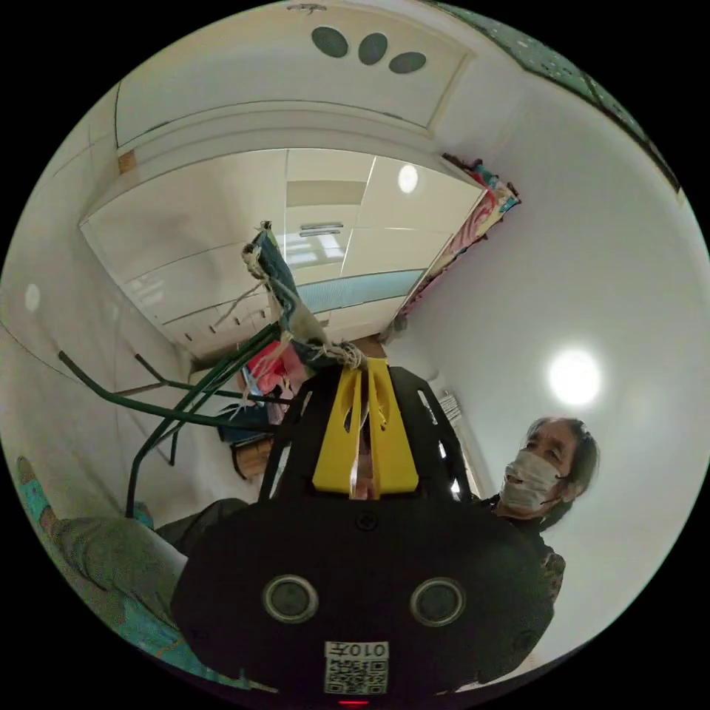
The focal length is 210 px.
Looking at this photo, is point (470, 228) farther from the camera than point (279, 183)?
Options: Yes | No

Yes

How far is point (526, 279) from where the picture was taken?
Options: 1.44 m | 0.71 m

1.44 m

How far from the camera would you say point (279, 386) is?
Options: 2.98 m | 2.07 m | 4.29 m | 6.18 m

2.07 m

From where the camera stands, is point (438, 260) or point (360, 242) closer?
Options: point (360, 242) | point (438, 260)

point (360, 242)

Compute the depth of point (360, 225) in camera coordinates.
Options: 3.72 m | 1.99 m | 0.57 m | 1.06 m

1.06 m

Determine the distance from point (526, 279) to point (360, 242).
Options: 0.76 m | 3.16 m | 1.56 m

1.56 m

